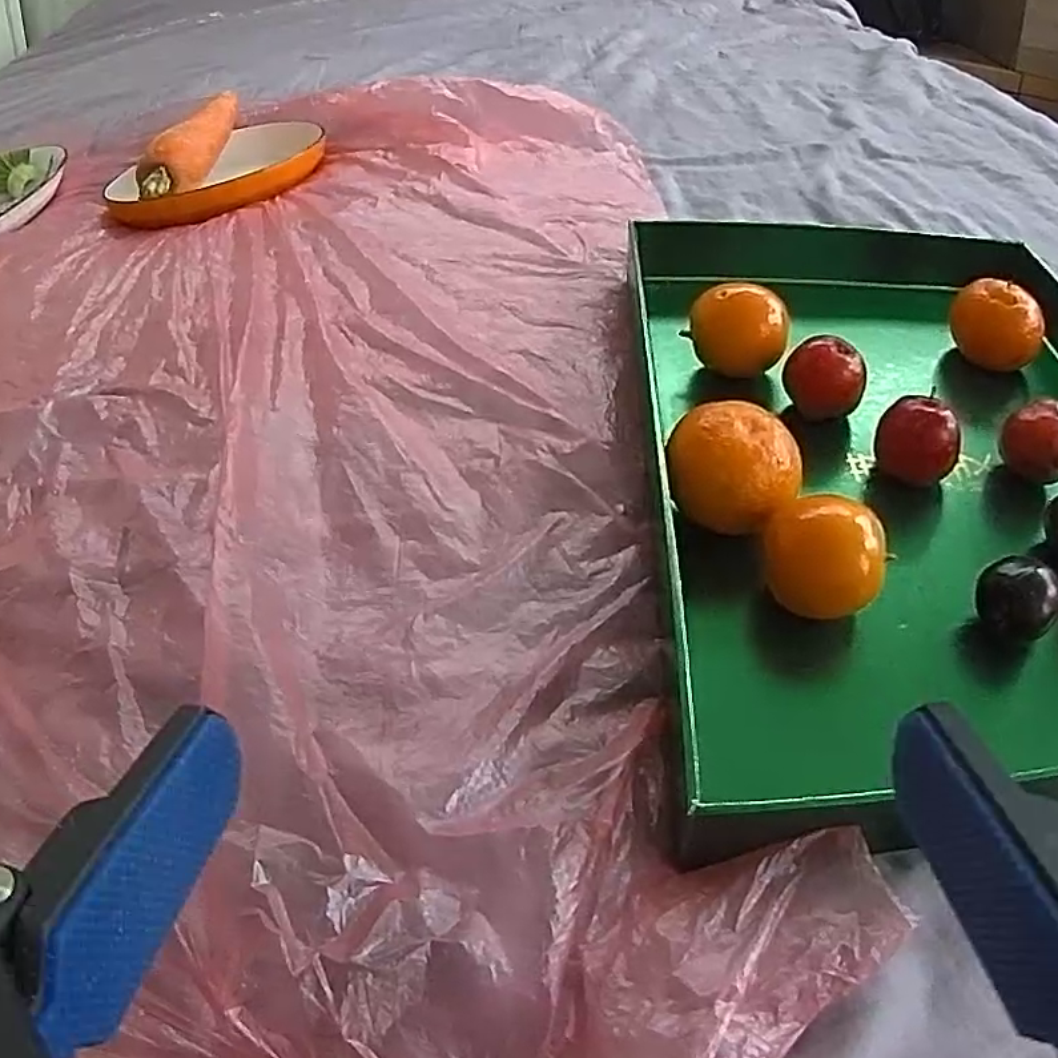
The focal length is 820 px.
From the camera's perspective, is 'to the left of the carrot' a wrong description of where the dark apple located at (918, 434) is?
yes
Sorting by position in the frame with the highest in the image listed first, which of the carrot or the dark apple comes first?
the carrot
Pushing the dark apple from its left side in the image, would it travel toward the middle or the edge of the photo?
the edge
Suppose the gripper picks items starting from the bottom of the frame and working up. Which of the orange located at (733, 458) or the carrot does it pick first?
the orange
Suppose someone pokes the carrot so it slides right in the picture; does it go toward the centre or away from the centre of the frame?
toward the centre
